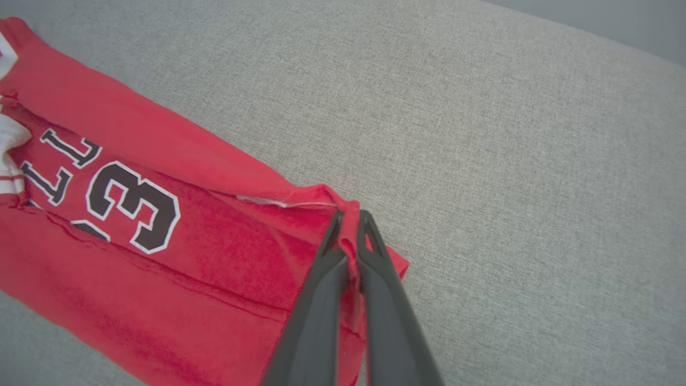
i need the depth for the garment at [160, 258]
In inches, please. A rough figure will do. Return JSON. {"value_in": 7}
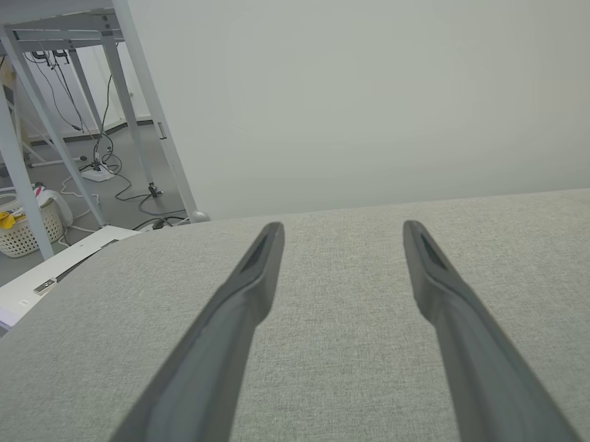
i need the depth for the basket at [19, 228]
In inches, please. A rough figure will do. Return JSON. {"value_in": 44}
